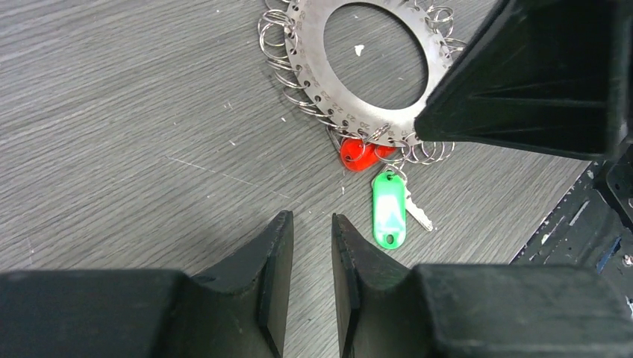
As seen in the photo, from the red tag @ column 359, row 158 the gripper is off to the left.
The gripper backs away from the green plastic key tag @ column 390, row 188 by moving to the left.
